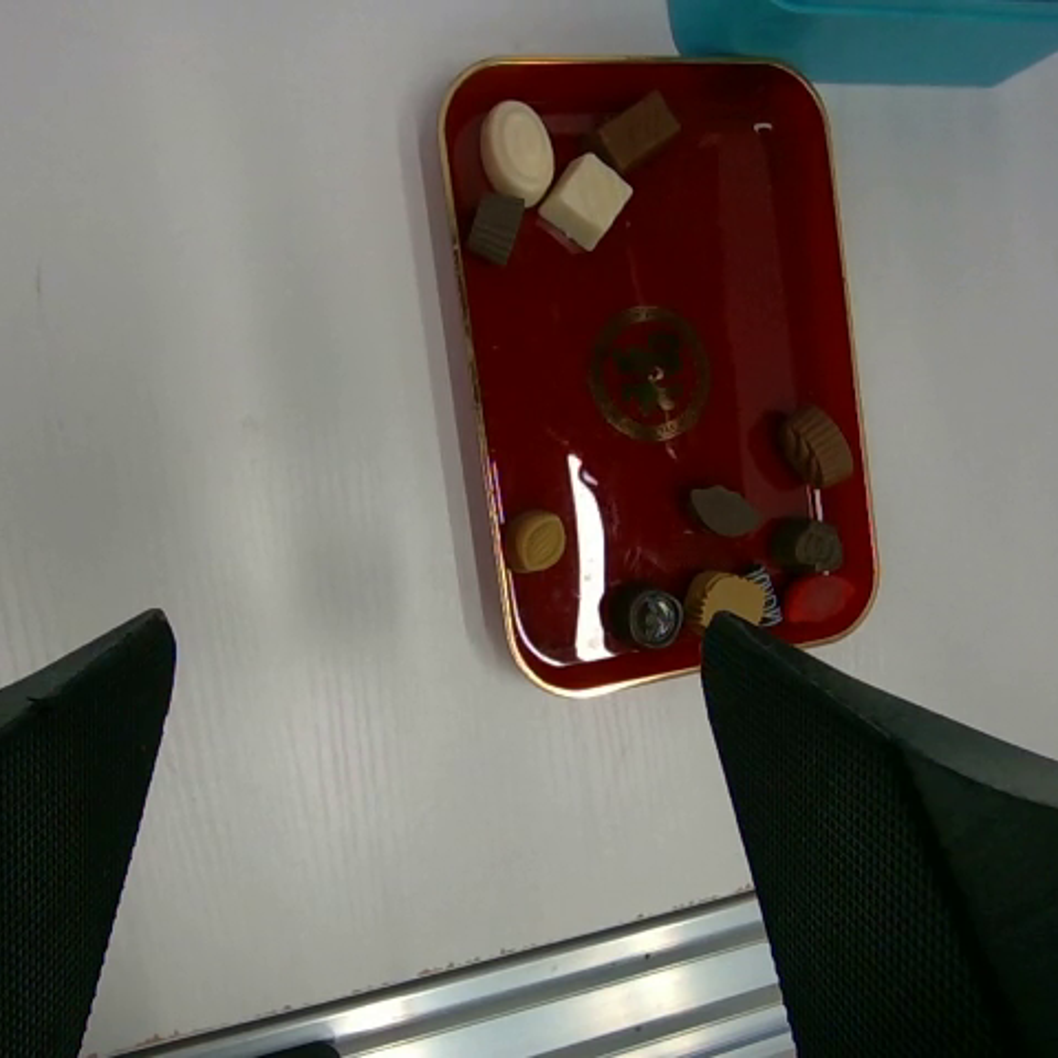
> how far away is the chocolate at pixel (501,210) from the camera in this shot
Maybe 12.5 inches.
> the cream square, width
roughly 1.0 inches
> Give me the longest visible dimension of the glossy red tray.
Around 9.3 inches long.
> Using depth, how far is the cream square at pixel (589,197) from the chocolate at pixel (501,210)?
Looks like 1.4 inches.
